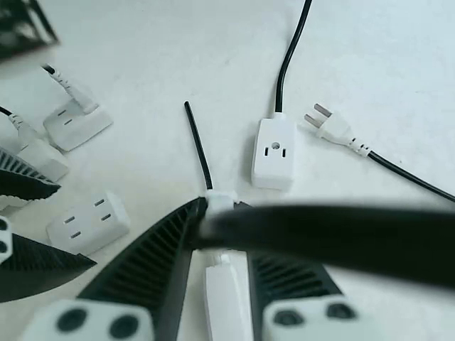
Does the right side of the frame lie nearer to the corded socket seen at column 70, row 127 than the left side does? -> no
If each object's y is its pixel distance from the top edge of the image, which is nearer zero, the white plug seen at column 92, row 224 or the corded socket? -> the corded socket
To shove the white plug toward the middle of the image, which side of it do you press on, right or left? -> left
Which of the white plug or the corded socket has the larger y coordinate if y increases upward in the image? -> the corded socket
